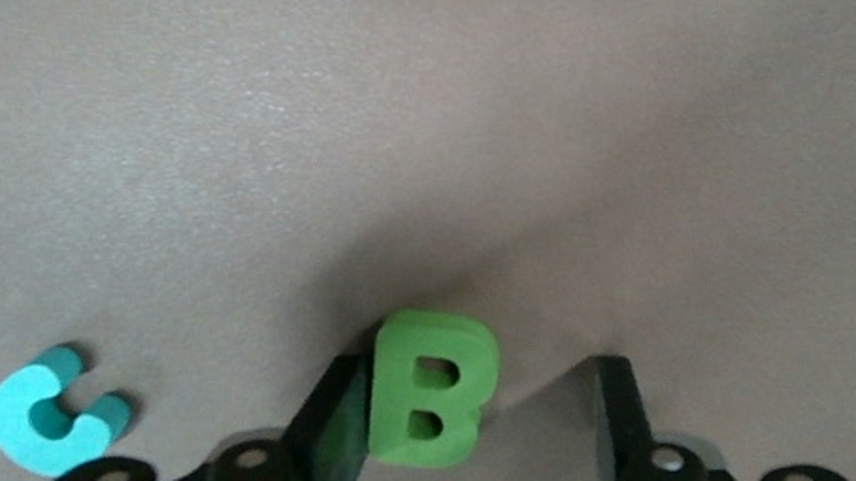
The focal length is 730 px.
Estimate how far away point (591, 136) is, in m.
0.145
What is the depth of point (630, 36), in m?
0.141
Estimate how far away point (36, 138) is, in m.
0.144
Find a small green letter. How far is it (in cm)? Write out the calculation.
Location: (436, 361)
Edge pixels: (428, 467), (441, 313)
Span in pixels = sqrt((441 - 428)^2 + (467 - 313)^2) = 155 px
Physical span: about 3.2 cm
Depth = focal length * physical span / span in pixels = 730 * 3.2 / 155 = 15.1 cm
